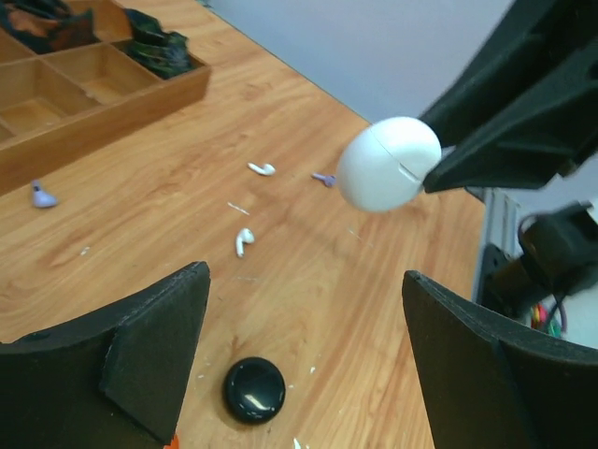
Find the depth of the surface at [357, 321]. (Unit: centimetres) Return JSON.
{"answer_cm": 37.4}
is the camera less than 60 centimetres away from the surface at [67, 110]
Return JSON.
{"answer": true}
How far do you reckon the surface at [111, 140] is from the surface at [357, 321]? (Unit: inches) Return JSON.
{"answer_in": 12.7}
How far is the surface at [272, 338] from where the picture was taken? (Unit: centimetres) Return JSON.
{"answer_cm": 32.3}
